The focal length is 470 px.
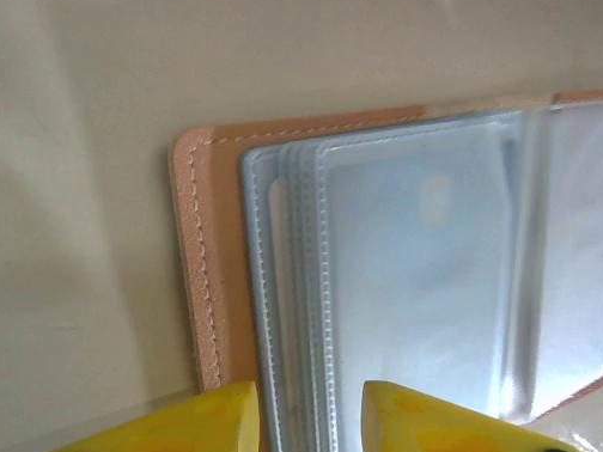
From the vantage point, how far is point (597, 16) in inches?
5.30

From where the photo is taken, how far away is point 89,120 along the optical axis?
79 millimetres

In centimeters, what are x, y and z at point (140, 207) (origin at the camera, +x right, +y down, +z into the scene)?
(-3.0, -0.3, 8.6)

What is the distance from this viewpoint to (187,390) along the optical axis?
0.326ft

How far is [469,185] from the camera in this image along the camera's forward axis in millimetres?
114

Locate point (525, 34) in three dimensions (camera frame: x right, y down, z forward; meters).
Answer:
(0.059, -0.050, 0.123)

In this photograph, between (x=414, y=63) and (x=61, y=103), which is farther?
(x=414, y=63)

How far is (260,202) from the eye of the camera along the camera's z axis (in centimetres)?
9.2

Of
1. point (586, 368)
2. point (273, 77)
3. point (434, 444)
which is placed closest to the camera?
point (434, 444)

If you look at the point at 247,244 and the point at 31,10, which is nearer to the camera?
the point at 31,10

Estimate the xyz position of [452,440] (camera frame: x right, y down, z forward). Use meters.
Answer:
(0.023, 0.032, 0.070)

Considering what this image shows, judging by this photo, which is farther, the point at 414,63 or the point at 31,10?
the point at 414,63

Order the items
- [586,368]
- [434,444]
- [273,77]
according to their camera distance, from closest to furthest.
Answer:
[434,444]
[273,77]
[586,368]

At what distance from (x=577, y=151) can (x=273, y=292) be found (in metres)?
0.099

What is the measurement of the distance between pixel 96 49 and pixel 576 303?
0.153 meters

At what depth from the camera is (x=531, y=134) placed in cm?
12.4

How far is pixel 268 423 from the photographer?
0.105m

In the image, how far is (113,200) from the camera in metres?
0.084

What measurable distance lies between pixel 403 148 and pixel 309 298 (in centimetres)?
3.8

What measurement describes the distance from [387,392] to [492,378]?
2.73 inches

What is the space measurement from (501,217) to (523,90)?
0.117 ft

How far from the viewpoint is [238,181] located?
0.297 feet
